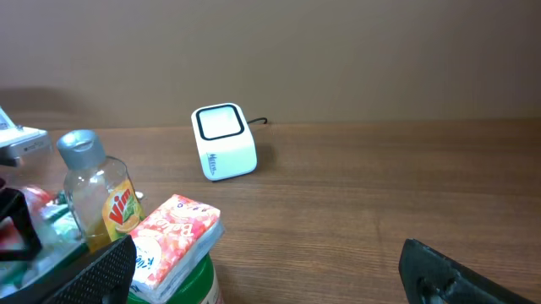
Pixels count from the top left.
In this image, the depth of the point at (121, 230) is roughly 25.7 centimeters.
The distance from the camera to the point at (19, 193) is 24.2 centimeters.
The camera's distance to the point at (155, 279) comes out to 16.4 centimeters.
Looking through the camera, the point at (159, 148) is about 56.8 centimeters away.
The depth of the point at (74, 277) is 6.6 centimeters.
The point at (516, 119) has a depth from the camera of 54.2 centimeters.
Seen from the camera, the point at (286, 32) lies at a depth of 52.8 centimeters.
